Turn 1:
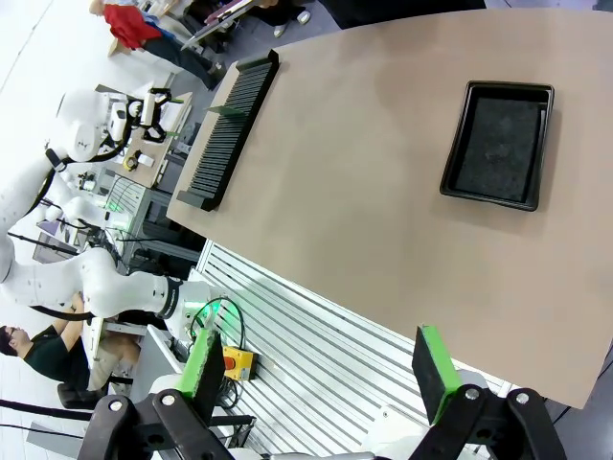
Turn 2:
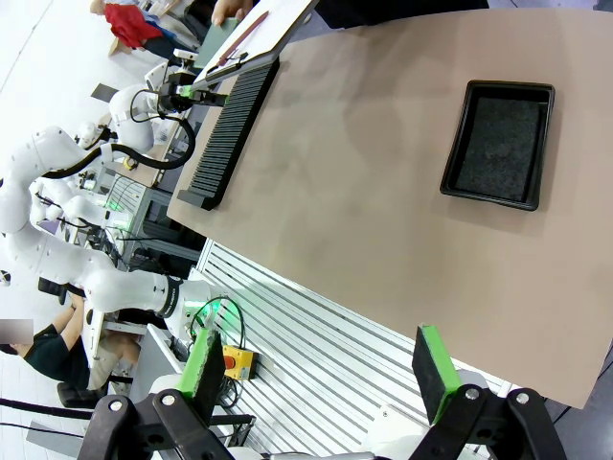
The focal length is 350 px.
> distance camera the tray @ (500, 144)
About 41.2 cm from the camera.
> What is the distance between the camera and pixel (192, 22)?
It's about 305.7 cm away.
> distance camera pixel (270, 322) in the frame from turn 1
Looks like 85.1 cm.
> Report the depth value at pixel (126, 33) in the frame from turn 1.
Around 251.1 cm.
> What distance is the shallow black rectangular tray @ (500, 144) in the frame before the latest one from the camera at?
41.3 cm or so.
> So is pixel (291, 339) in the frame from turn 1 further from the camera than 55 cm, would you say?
yes
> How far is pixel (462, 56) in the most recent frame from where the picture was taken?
It's about 49.7 cm away.
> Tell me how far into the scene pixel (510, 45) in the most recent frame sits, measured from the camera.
Around 43.6 cm.
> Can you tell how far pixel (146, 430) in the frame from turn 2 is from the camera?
About 8.5 cm.
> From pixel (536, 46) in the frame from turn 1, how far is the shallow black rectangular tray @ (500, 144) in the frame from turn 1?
Estimated: 20.3 cm.
